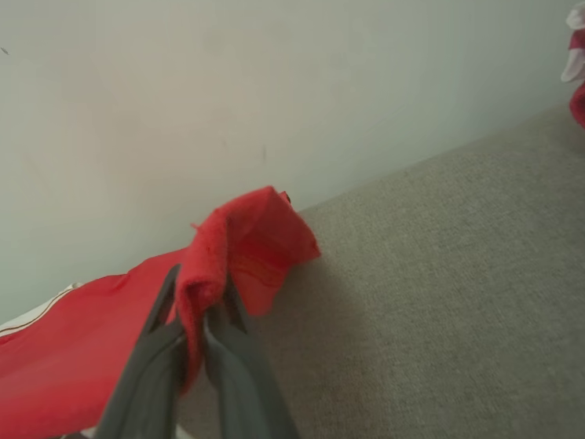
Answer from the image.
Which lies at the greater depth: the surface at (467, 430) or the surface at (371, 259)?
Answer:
the surface at (371, 259)
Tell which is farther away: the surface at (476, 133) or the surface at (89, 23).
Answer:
the surface at (476, 133)
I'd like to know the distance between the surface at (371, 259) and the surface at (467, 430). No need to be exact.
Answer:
97 millimetres
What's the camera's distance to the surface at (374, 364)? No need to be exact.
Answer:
174 millimetres
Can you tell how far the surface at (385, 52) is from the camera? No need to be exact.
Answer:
378 millimetres
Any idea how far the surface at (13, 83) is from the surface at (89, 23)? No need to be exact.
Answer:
111 millimetres
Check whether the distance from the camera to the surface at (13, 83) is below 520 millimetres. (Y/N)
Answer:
Y
